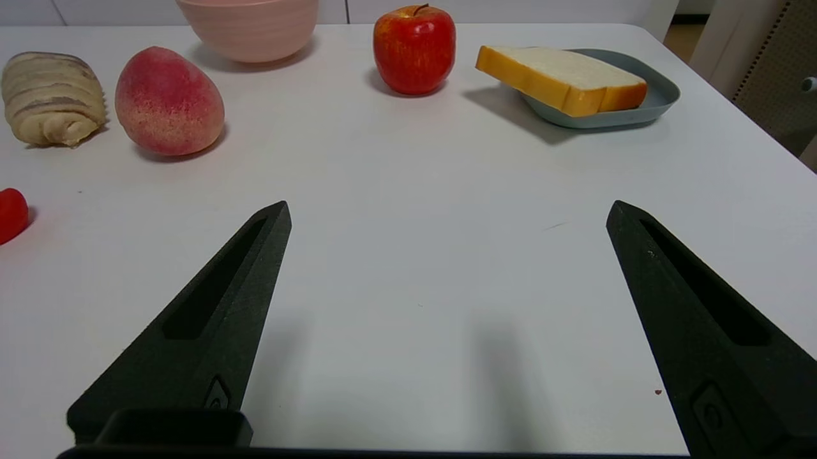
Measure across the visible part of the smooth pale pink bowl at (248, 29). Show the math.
True size: about 12.0 cm
Edges: (194, 31), (312, 31)
Size in pixels = 312 - 194 = 118 px
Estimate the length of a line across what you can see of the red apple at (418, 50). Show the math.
True size: about 7.5 cm
Edges: (373, 50), (455, 50)
Size in pixels = 455 - 373 = 82 px
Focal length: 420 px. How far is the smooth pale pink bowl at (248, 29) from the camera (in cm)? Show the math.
Distance = focal length * true size / size in pixels = 420 * 12.0 / 118 = 42.7 cm
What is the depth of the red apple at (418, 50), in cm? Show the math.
Distance = focal length * true size / size in pixels = 420 * 7.5 / 82 = 38.4 cm
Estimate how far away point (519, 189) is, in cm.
29.5
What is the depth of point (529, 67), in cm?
32.5
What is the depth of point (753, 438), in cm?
6.4
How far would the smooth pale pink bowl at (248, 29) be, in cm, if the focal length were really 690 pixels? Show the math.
Distance = focal length * true size / size in pixels = 690 * 12.0 / 118 = 70.2 cm
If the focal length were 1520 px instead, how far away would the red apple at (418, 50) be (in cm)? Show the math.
Distance = focal length * true size / size in pixels = 1520 * 7.5 / 82 = 139.0 cm
